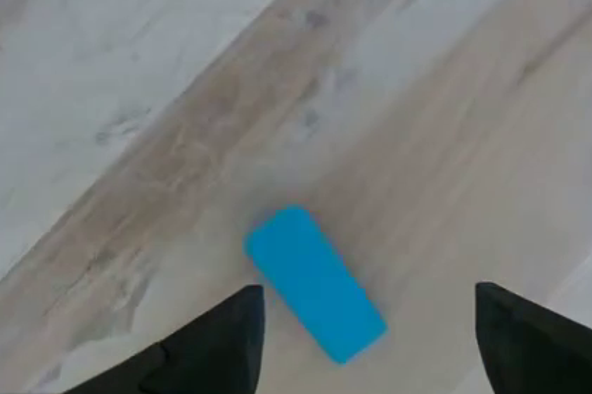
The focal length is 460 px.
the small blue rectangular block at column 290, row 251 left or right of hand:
left
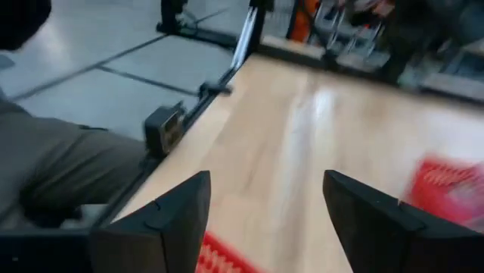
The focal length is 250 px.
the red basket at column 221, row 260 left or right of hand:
left
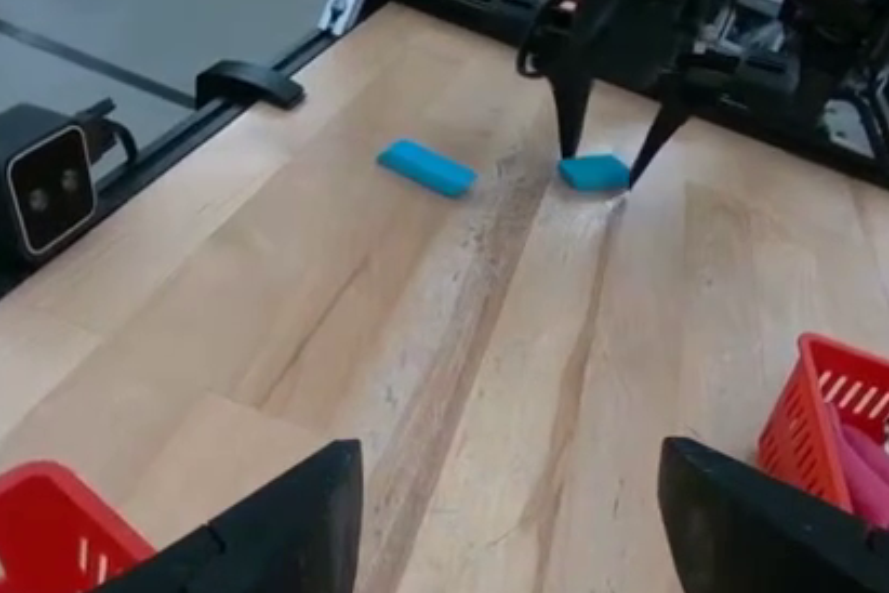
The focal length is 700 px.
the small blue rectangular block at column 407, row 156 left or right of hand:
left
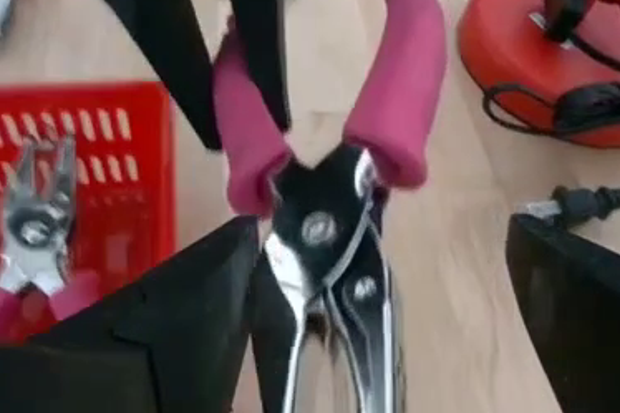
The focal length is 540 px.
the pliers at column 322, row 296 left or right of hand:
left
